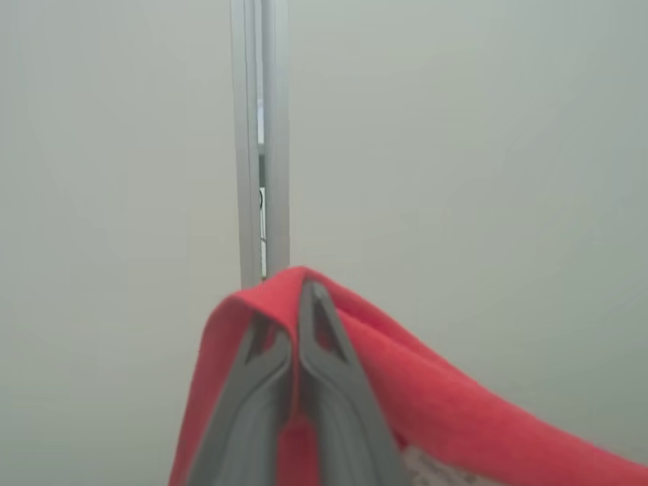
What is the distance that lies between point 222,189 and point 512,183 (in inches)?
18.47

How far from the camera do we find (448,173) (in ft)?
2.367

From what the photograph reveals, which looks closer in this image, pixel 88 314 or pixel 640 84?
pixel 88 314

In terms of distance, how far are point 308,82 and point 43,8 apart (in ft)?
1.137

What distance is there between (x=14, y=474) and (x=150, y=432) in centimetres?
20.0

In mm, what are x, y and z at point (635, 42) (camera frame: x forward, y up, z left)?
(768, 337, -521)

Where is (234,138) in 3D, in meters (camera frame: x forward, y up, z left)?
(0.620, 0.145, 0.125)

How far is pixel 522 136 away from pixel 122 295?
2.178ft

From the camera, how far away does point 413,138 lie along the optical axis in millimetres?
698

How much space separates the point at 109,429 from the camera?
629mm

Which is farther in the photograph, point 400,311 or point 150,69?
point 400,311

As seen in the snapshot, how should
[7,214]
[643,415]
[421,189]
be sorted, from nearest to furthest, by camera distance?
[7,214] < [421,189] < [643,415]

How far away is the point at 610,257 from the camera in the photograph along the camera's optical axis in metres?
0.822

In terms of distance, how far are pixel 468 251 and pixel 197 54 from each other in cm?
50.9

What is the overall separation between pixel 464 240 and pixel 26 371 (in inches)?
27.07

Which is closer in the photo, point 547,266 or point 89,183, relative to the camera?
point 89,183

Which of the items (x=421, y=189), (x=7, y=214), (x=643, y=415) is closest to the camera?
(x=7, y=214)

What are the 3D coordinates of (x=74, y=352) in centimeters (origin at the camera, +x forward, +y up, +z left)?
(60.0, -15.3, 35.1)

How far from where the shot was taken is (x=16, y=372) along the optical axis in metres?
0.584

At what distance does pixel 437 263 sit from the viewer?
740 millimetres

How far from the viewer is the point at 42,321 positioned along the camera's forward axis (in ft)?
1.915

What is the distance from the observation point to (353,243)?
70.0 cm

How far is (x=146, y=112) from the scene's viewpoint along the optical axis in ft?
1.917
